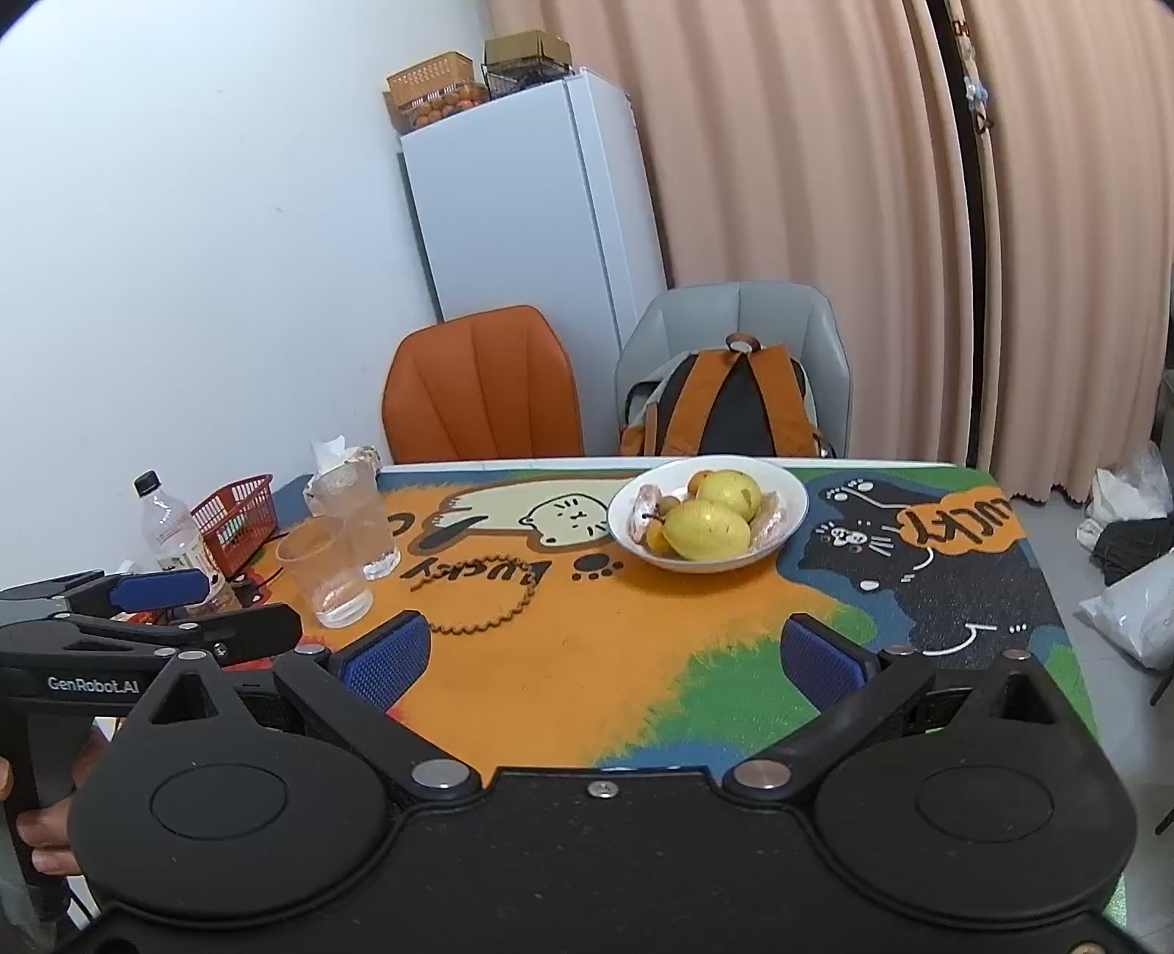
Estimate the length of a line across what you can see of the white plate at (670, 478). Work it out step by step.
Actual span ≈ 20.7 cm
Edges: (609, 527), (808, 502)
Span in the image = sqrt((808 - 609)^2 + (527 - 502)^2) = 201 px
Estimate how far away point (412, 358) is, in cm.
131.0
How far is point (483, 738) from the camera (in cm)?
39.2
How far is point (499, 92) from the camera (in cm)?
114.0
